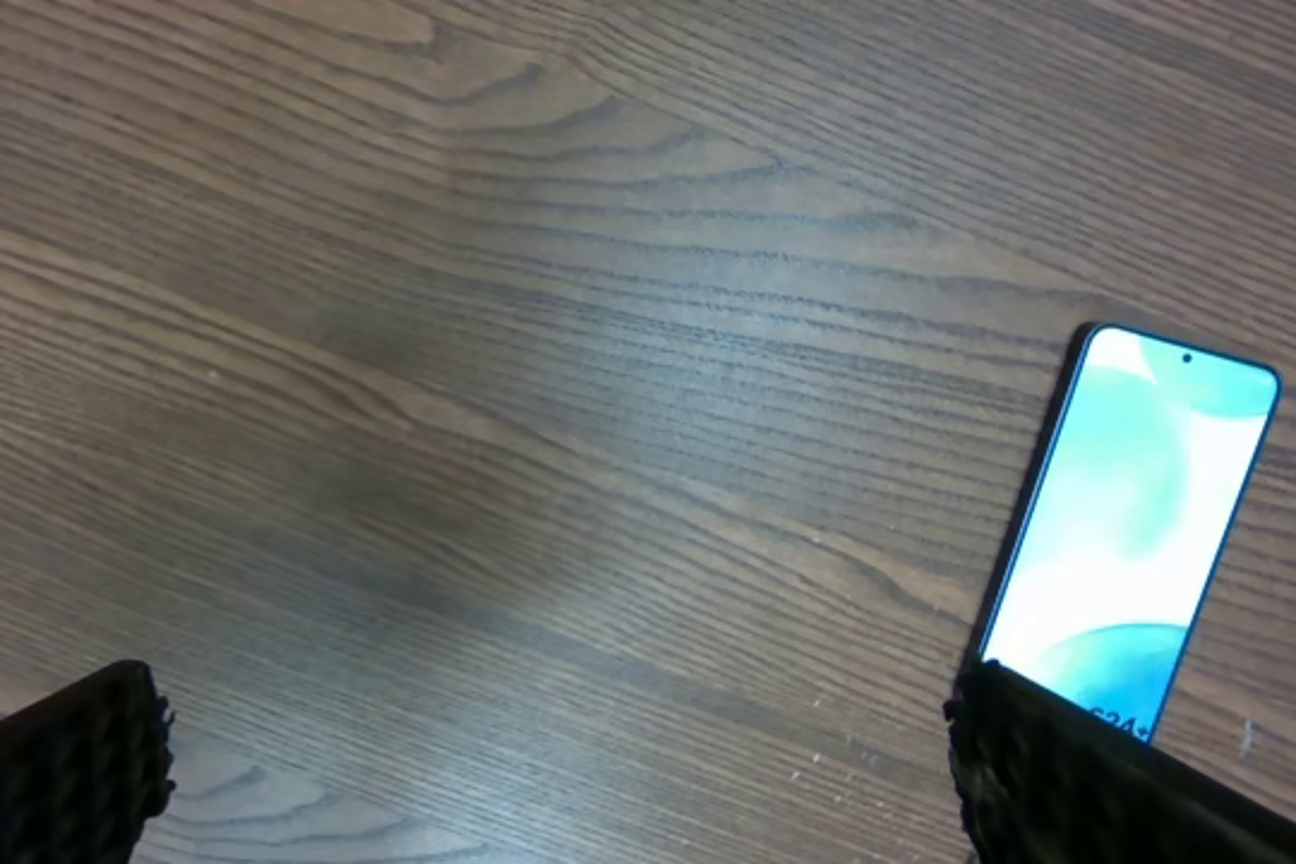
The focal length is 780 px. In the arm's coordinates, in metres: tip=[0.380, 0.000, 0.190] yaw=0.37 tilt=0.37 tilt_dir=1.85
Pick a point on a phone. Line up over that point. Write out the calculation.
Phone: pixel (1165, 404)
Going straight down, the gripper lands at: (519, 478)
Gap right in the picture ≈ 0.236 m
Gap up in the picture ≈ 0.030 m
Picture right, in the arm's axes = (cos(yaw), sin(yaw)) = (cos(0.37), sin(0.37)) = (0.932, 0.362)
Picture up, in the arm's axes = (-sin(yaw), cos(yaw)) = (-0.362, 0.932)
Move = gap right × picture right + gap up × picture up = 0.236 × (0.932, 0.362) + 0.030 × (-0.362, 0.932) = (0.209, 0.113) m
Target = tip + move = (0.380, 0.000) + (0.209, 0.113) = (0.589, 0.113) m
Distance to move = √(0.209² + 0.113²) = 0.238 m
Lined up already (within 0.02 m)? 0.238 ≥ 0.02, so no
